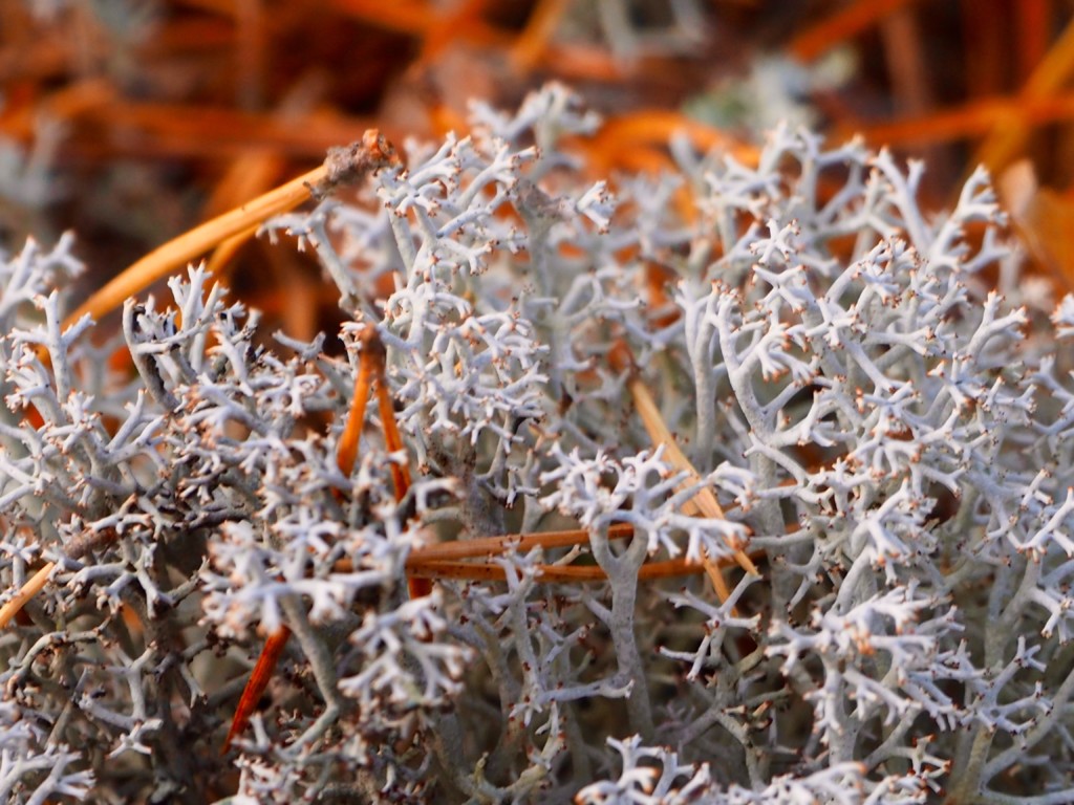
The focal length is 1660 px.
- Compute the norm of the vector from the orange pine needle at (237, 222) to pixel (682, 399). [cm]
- 3 cm
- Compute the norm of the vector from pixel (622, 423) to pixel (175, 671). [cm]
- 3 cm
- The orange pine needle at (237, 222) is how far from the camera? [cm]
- 10 cm
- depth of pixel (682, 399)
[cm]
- 11 cm
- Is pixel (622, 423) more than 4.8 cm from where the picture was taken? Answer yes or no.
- yes
